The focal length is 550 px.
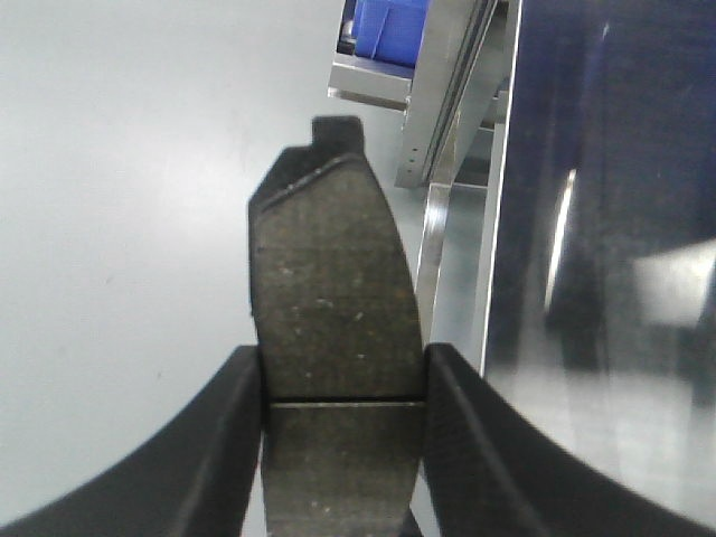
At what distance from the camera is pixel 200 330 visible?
1.112 m

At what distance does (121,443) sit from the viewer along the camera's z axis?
1073 millimetres

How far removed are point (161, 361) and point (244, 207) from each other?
0.351m

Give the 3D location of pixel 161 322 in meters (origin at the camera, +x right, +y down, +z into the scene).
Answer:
(-0.367, 0.155, 1.116)

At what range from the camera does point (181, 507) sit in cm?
6.4

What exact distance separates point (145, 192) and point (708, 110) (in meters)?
1.045

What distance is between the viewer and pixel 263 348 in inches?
4.44

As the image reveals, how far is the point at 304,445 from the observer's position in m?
0.121

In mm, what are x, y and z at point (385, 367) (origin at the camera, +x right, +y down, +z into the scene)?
(9, 26, 119)

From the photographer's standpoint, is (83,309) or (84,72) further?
(84,72)

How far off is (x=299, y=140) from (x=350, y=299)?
3.640 feet

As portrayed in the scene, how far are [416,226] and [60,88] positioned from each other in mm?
839

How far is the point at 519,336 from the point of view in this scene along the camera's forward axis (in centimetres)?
32.6

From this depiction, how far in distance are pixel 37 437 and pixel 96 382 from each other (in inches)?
5.75

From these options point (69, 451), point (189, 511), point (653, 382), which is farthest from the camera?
point (69, 451)

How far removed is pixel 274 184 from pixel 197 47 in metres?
1.251

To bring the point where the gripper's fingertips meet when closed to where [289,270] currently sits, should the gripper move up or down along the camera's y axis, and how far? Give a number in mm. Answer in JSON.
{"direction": "up", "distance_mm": 25}

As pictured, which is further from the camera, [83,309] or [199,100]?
[199,100]

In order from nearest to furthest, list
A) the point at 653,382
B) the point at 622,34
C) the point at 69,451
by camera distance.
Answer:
the point at 653,382, the point at 622,34, the point at 69,451

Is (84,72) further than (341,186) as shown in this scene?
Yes

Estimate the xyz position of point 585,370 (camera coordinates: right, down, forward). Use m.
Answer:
(0.139, 0.072, 0.321)

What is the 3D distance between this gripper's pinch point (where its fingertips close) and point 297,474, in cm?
2.4

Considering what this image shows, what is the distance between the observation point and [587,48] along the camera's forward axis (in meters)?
0.375

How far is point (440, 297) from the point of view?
1130mm

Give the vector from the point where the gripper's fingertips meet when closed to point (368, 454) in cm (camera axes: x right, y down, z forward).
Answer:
(0.5, 1.6, 0.3)

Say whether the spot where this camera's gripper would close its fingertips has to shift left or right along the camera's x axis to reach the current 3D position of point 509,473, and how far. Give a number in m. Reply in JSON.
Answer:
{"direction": "right", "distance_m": 0.021}

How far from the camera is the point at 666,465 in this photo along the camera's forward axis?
309mm
